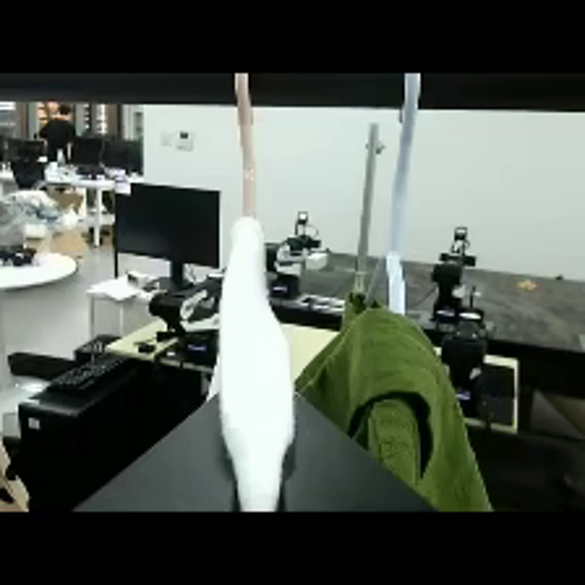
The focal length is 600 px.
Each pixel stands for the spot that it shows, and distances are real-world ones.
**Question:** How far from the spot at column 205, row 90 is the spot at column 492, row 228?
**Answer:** around 303.9 cm

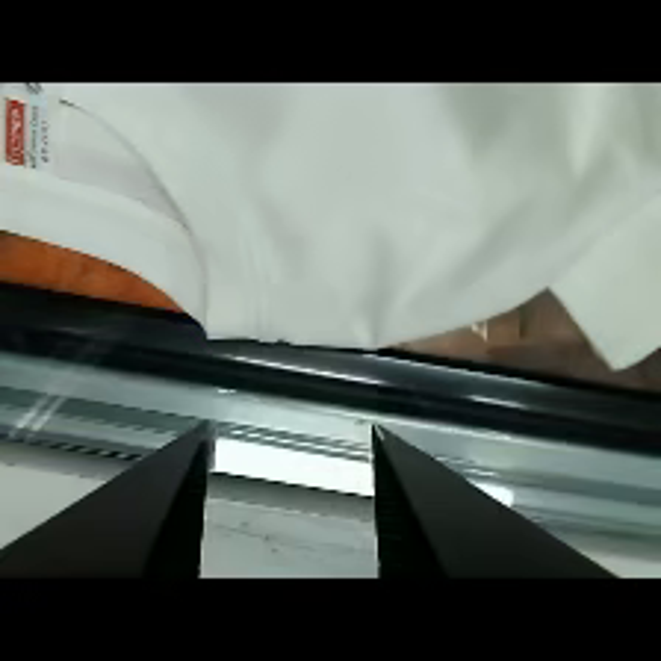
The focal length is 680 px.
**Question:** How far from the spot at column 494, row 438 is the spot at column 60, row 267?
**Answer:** around 18.1 cm

